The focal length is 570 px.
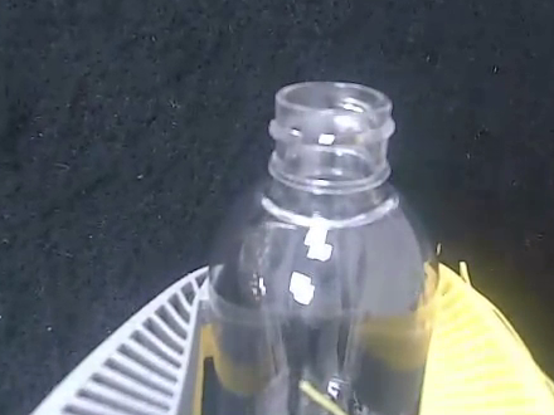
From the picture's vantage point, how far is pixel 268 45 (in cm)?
19.7

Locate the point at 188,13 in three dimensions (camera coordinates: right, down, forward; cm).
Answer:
(-3.0, -6.7, 19.9)

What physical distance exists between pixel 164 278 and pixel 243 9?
9.6cm

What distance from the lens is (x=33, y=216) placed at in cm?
18.2

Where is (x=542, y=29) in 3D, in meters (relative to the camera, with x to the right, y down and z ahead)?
(0.095, -0.064, 0.202)

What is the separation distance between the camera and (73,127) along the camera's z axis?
18.9cm

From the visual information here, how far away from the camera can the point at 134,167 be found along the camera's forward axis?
18.6cm

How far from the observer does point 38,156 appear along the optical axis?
0.19m

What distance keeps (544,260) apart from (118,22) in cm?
16.2

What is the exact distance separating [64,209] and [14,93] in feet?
0.14

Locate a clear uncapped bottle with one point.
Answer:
[326,249]

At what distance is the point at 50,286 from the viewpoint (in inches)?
7.00

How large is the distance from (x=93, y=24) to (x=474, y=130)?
0.13 meters

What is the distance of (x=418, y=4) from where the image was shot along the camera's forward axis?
202 mm

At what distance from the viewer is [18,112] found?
0.19m
